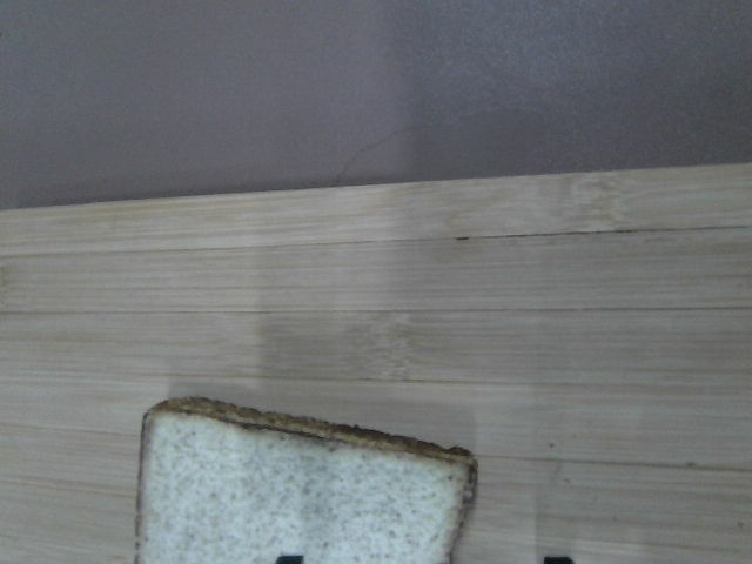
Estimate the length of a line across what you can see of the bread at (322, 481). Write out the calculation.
Real size ≈ 10.8 cm
Endpoints: (139, 481), (474, 481)
Size in pixels = 474 - 139 = 335 px
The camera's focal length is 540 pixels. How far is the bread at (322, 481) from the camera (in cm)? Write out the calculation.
Depth = focal length · real size / size in pixels = 540 · 10.8 / 335 = 17.4 cm
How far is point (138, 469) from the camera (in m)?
0.198
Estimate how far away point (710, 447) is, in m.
0.151
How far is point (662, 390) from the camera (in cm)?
15.5
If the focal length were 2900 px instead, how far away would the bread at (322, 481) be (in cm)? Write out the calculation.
Depth = focal length · real size / size in pixels = 2900 · 10.8 / 335 = 93.5 cm
